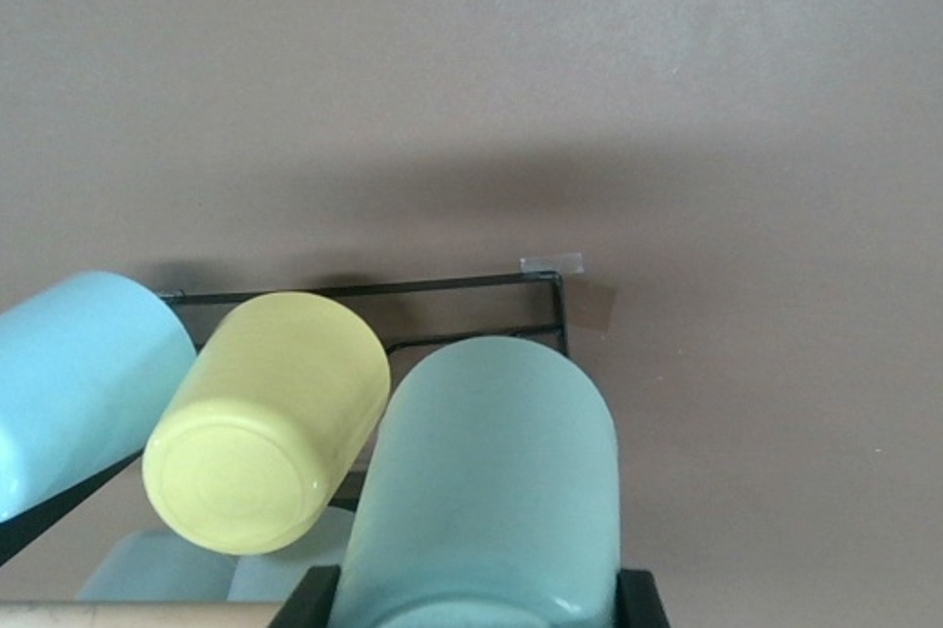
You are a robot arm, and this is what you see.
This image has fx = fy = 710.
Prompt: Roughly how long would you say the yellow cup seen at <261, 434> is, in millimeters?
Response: Approx. 102 mm.

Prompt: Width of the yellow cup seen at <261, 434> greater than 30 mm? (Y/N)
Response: Y.

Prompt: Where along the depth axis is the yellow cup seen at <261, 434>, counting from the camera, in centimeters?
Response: Approx. 21.4 cm.

